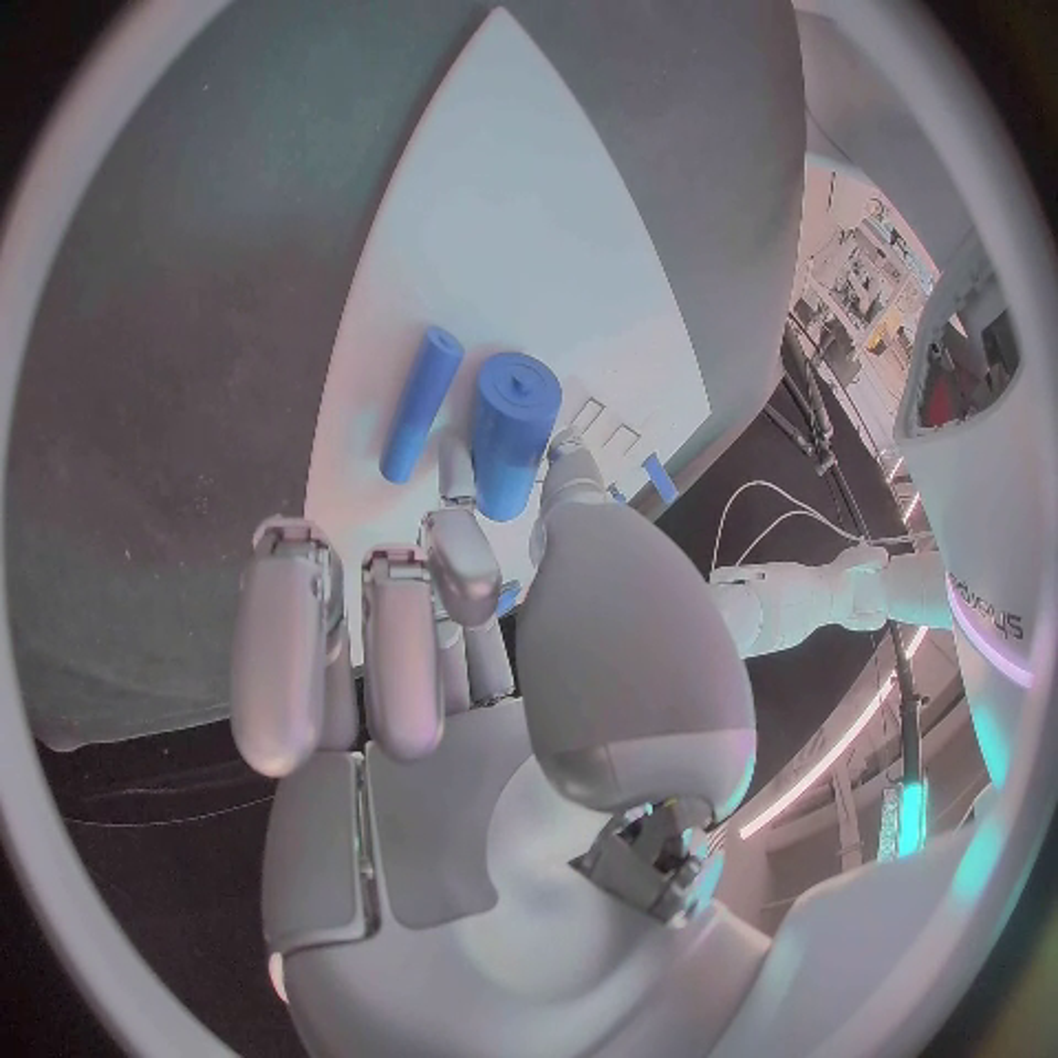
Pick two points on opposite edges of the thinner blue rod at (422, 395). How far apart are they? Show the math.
Real size ≈ 5.0 cm
Endpoints: (387, 480), (448, 333)
Size in pixels = √((448 − 387)² + (480 − 333)²) = 159 px
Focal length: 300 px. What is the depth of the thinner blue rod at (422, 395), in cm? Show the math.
Depth = focal length × real size ÷ size in pixels = 300 × 5.0 ÷ 159 = 9.4 cm
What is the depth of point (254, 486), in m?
0.090
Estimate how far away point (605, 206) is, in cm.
8.2
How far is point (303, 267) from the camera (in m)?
0.056
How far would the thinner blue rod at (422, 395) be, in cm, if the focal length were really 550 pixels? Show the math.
Depth = focal length × real size ÷ size in pixels = 550 × 5.0 ÷ 159 = 17.3 cm
